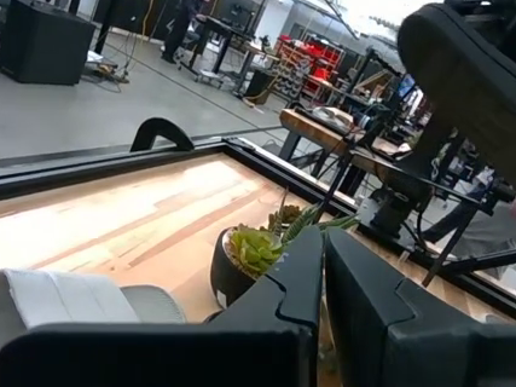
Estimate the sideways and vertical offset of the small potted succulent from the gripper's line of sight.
Left: 51 mm; down: 124 mm
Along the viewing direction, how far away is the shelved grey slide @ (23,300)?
211 mm
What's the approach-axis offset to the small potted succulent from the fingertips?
214 mm
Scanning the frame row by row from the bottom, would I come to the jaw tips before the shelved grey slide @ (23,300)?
No
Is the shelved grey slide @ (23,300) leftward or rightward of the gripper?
Left
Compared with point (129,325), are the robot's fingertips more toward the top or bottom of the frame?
Top
